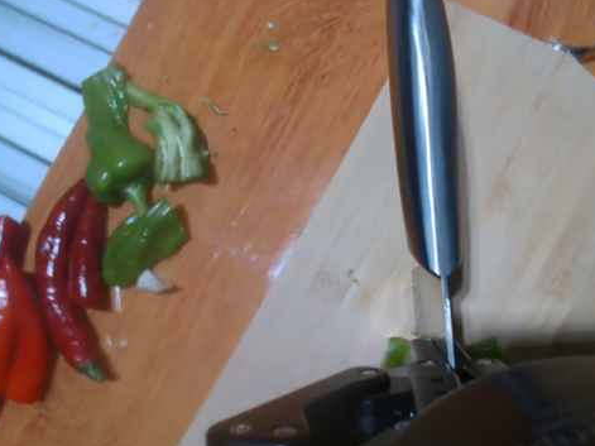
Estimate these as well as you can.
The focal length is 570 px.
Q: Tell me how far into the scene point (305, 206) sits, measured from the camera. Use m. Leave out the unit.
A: 0.309
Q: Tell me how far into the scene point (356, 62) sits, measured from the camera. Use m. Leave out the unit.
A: 0.315
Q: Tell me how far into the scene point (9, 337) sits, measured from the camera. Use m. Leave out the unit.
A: 0.309
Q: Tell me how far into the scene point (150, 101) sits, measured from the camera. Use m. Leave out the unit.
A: 0.325
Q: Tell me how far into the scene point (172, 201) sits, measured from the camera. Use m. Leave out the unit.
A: 0.323
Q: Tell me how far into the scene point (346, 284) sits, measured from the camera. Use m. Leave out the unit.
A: 0.285
